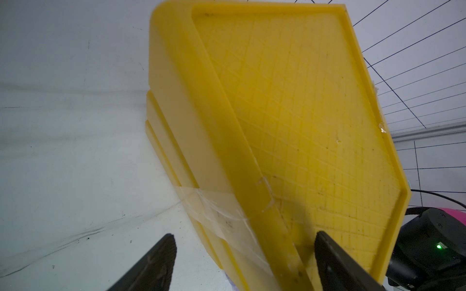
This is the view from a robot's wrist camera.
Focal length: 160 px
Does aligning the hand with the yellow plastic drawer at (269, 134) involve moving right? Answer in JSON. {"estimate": true}
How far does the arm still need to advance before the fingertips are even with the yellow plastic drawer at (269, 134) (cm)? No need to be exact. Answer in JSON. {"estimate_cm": 2}
